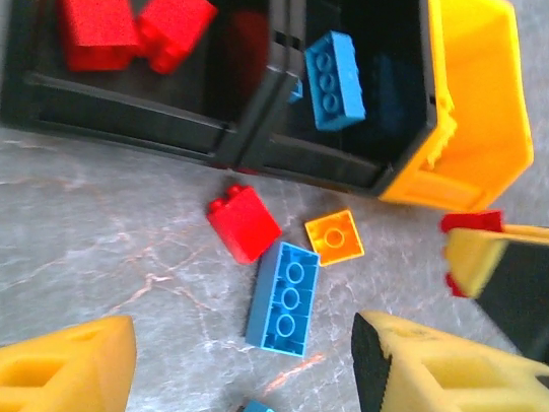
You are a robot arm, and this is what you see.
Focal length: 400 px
(1) Counting the red lego at column 244, row 223 and the small orange lego at column 334, row 236, how many lie further right in the image than the small orange lego at column 334, row 236: none or one?
Solution: none
(2) With x increasing to the right across the image, is the x-coordinate of the small orange lego at column 334, row 236 greater than that of the red lego at column 244, row 223?
Solution: yes
